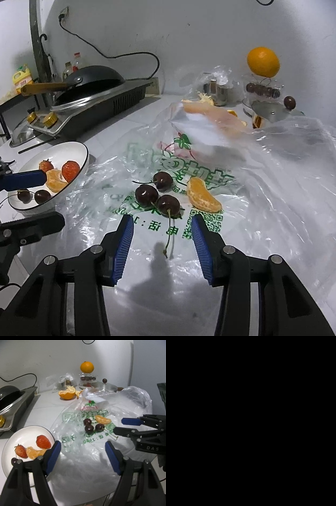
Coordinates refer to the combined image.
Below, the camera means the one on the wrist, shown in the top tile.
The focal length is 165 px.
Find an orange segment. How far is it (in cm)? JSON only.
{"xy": [202, 196], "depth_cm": 19.3}
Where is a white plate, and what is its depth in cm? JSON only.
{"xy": [79, 148], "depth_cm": 29.0}
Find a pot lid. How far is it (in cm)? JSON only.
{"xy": [275, 111], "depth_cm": 25.7}
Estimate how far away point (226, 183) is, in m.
0.21
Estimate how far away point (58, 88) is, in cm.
37.4
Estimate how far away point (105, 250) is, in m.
0.07
